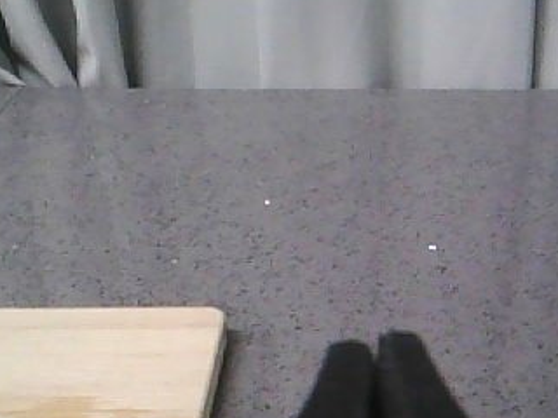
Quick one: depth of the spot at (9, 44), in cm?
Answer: 74.0
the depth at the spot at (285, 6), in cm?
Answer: 69.3
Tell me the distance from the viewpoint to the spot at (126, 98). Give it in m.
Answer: 0.718
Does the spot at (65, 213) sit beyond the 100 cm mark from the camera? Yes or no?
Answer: No.
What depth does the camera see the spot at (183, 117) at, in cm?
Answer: 68.3
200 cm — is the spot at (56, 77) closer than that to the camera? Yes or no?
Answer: Yes.
